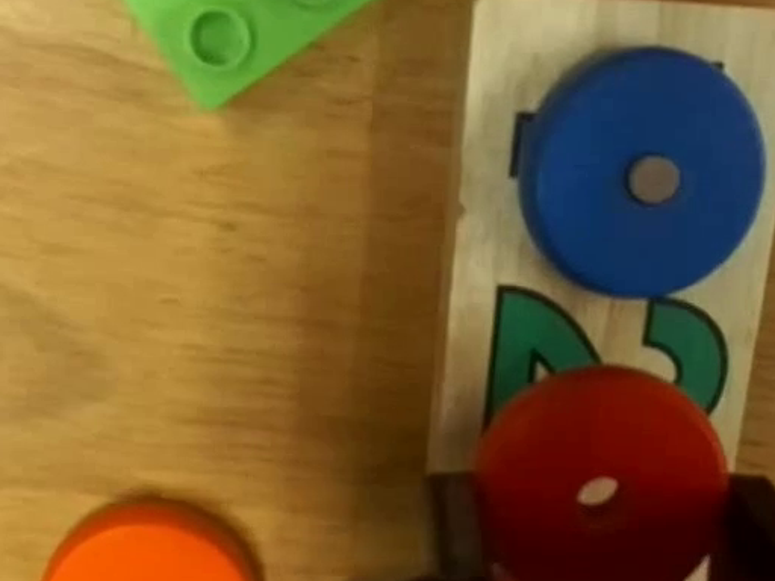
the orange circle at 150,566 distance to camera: 19.4 centimeters
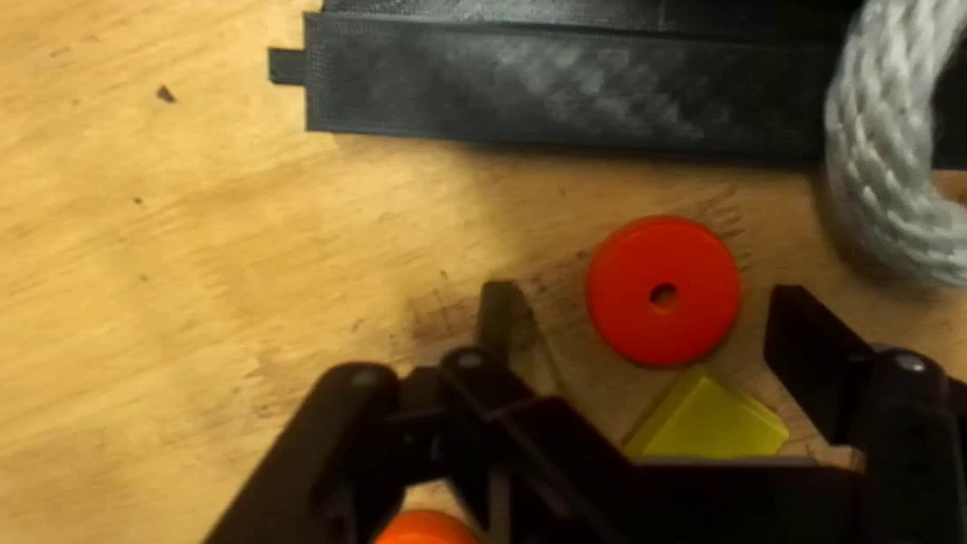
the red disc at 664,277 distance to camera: 15.2 centimeters
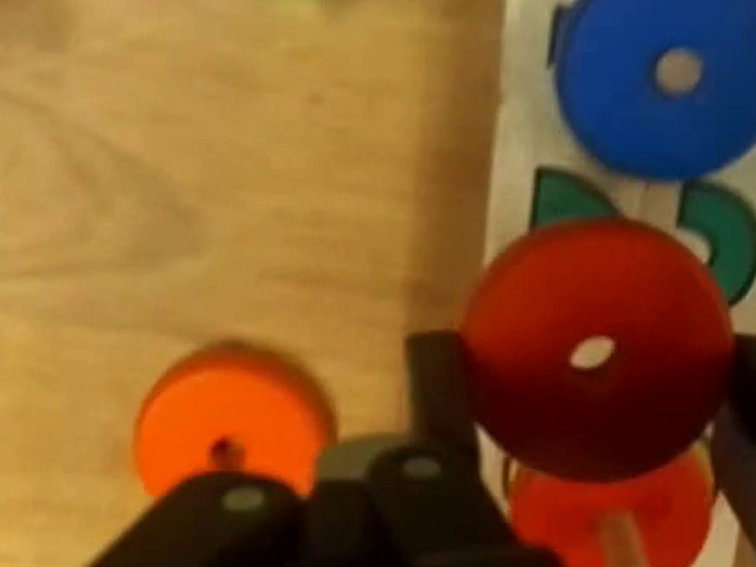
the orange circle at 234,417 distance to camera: 23.1 centimeters
